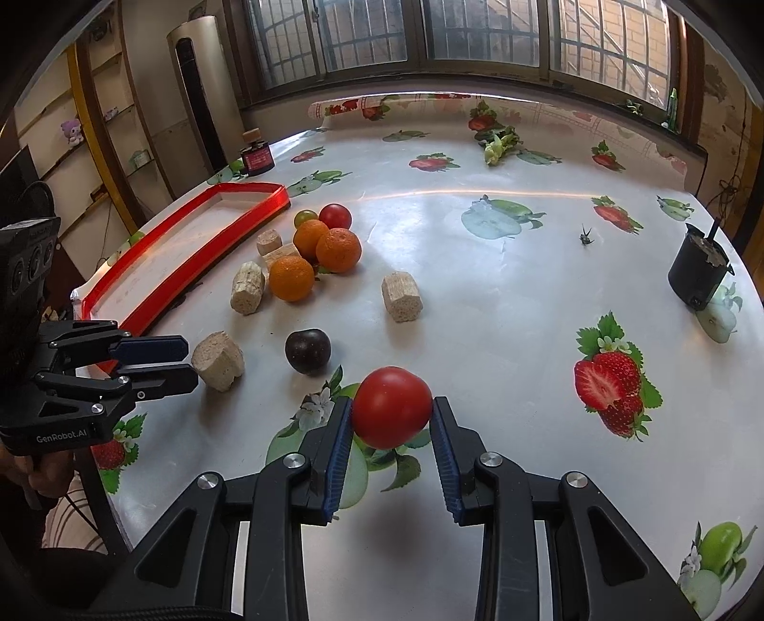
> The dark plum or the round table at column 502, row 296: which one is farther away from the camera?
round table
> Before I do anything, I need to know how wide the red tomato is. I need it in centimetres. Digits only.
2.9
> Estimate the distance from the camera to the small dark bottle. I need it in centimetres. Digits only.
44.4
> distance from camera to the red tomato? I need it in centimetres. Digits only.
10.3
